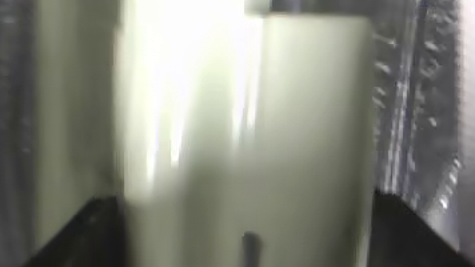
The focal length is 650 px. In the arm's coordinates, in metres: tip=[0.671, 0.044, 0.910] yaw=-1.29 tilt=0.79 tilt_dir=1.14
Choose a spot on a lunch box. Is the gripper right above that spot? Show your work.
Lunch box: at (206, 76)
Where the gripper would land: (241, 243)
Error right in the picture ≈ 0.012 m (as if seen from straight overhead; perspective puts the point's pixel left of the landing spot)
Error up in the picture ≈ 0.029 m
Picture right, in the arm's axes = (cos(yaw), sin(yaw)) = (cos(-1.29), sin(-1.29)) = (0.277, -0.961)
Picture up, in the arm's axes = (-sin(yaw), cos(yaw)) = (0.961, 0.277)
Move = error right · picture right + error up · picture up = 0.012 · (0.277, -0.961) + 0.029 · (0.961, 0.277) = (0.031, -0.003) m
Goal = tip + move = (0.671, 0.044) + (0.031, -0.003) = (0.702, 0.041) m
Distance to move = √(0.031² + (-0.003)²) = 0.031 m
Lined up (within 0.02 m)? 0.031 ≥ 0.02, so no
